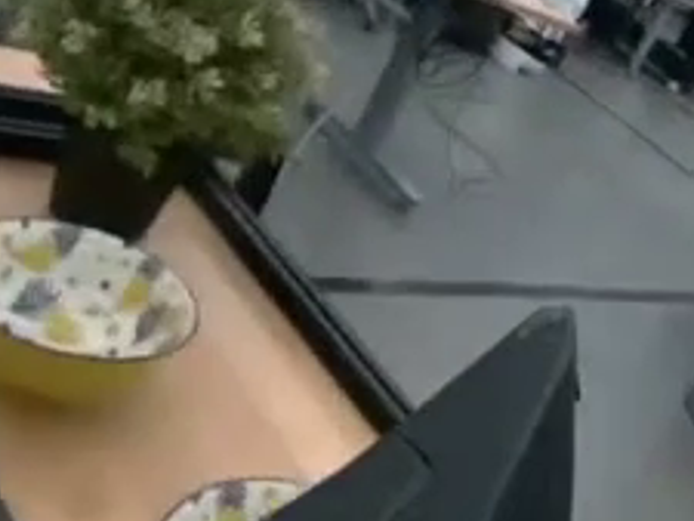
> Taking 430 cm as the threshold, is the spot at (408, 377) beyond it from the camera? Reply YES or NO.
NO.
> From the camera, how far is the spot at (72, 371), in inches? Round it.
Its depth is about 20 in.
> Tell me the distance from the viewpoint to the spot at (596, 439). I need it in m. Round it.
2.47 m, roughly.
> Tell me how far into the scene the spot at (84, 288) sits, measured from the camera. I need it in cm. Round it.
Roughly 59 cm from the viewpoint.
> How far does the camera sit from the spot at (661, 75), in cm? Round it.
Roughly 483 cm.
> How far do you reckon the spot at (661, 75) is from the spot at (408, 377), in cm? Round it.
Close to 311 cm.
